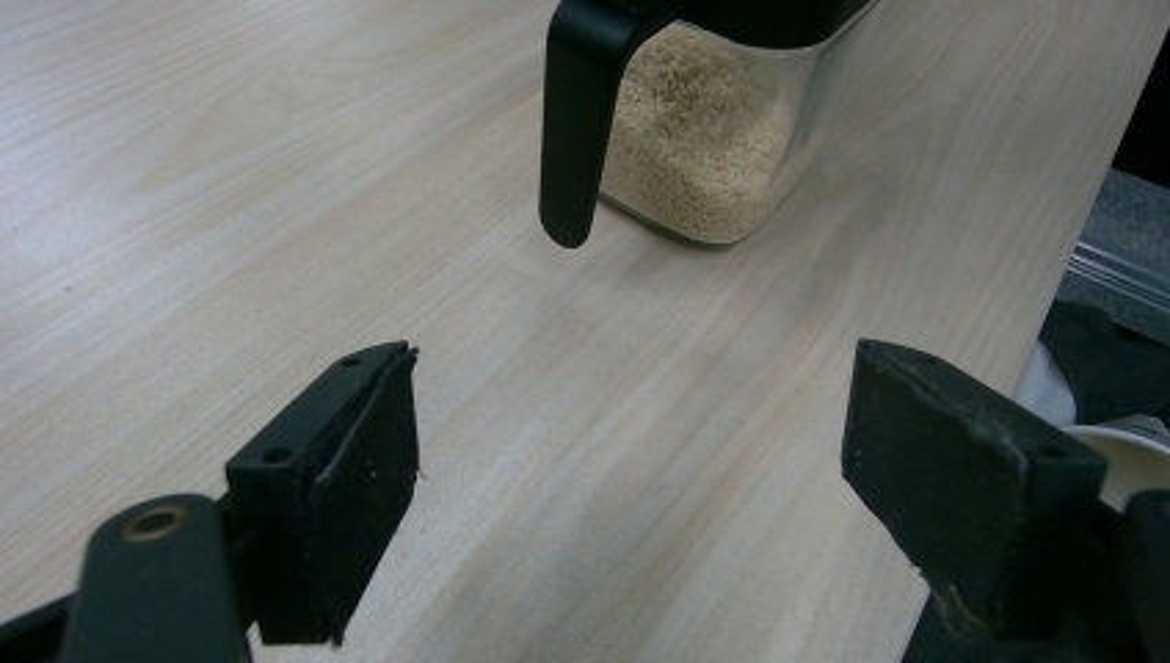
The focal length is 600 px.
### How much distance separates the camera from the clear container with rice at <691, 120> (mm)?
160

